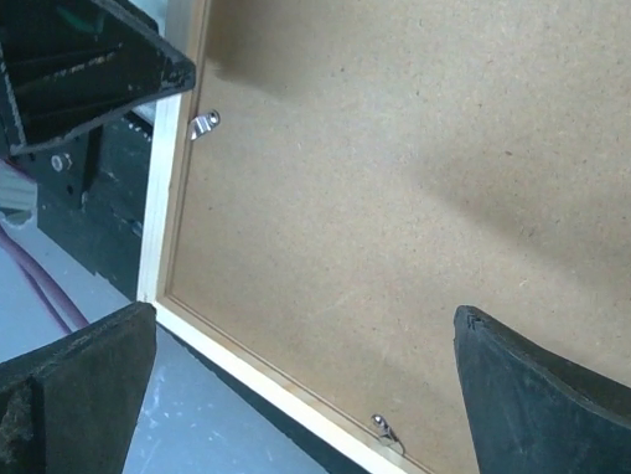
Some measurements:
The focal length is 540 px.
What depth does the camera see the spot at (171, 117) at?
[A] 123.0cm
[B] 26.3cm
[C] 56.9cm
[D] 265.9cm
-> [B] 26.3cm
What's the camera depth reading for the spot at (277, 137)?
[A] 66.0cm
[B] 24.4cm
[C] 14.8cm
[D] 40.1cm
-> [B] 24.4cm
Estimate the real-world distance between the spot at (4, 295) and the spot at (554, 398).
[A] 28.6cm
[B] 49.9cm
[C] 16.4cm
-> [B] 49.9cm
What's the depth of the spot at (554, 398) in this frame?
[A] 8.3cm
[B] 5.7cm
-> [A] 8.3cm
30cm — is the spot at (4, 295) closer than that to the camera?
[A] Yes
[B] No
-> [B] No
